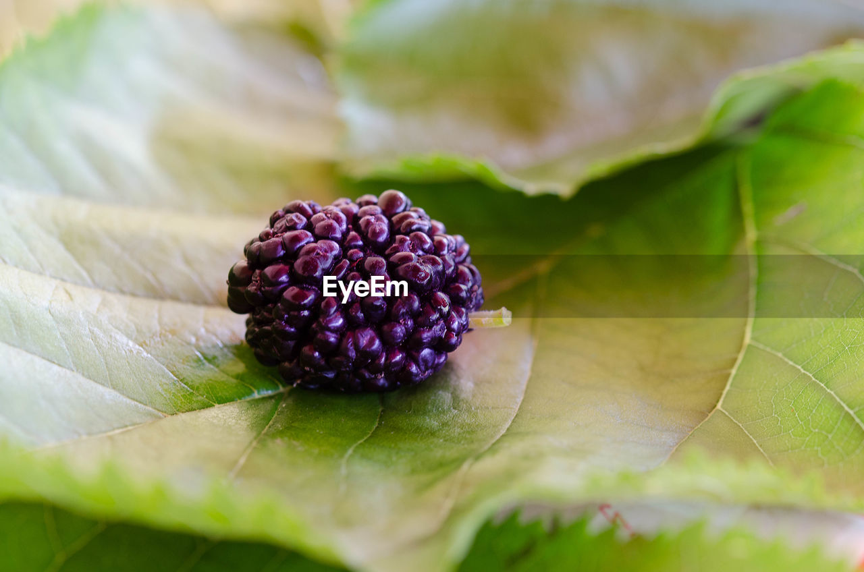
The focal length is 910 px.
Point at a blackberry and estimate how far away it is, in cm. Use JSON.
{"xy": [358, 322], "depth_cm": 8.1}
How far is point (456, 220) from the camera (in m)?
0.109
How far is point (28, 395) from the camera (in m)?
0.074
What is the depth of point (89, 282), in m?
0.090
